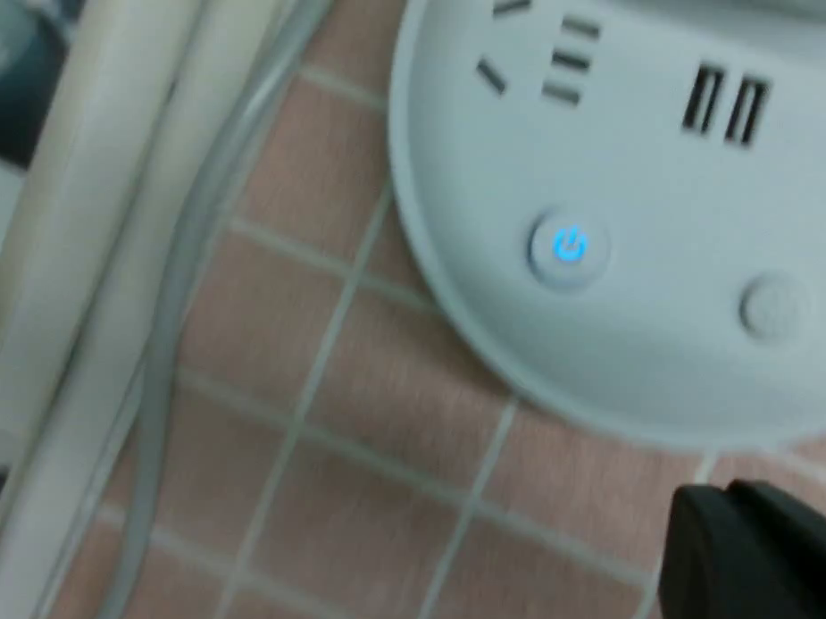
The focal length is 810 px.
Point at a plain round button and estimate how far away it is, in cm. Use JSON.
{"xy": [771, 305], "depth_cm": 16.4}
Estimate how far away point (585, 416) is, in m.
0.17
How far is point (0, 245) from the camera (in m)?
0.17
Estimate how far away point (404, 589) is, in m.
0.20
